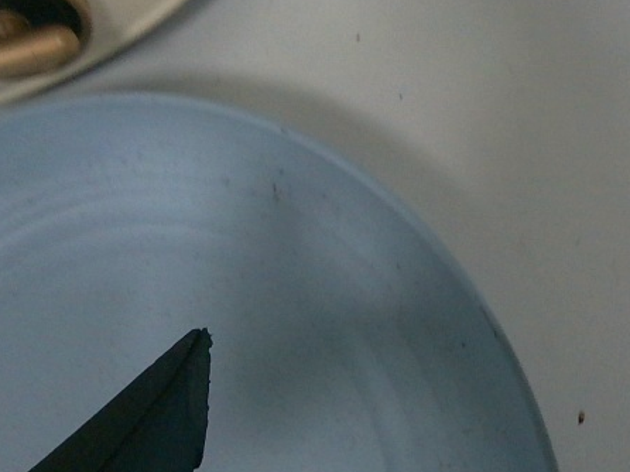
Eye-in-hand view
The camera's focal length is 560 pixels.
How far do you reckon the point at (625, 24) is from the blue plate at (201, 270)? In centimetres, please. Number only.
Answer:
14.7
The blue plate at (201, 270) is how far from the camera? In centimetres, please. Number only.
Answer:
16.4
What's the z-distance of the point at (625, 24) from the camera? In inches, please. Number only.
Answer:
6.3
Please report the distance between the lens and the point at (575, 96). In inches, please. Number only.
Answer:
6.3
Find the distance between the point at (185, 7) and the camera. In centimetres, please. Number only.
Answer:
19.4
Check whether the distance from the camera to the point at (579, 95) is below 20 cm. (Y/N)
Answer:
Y
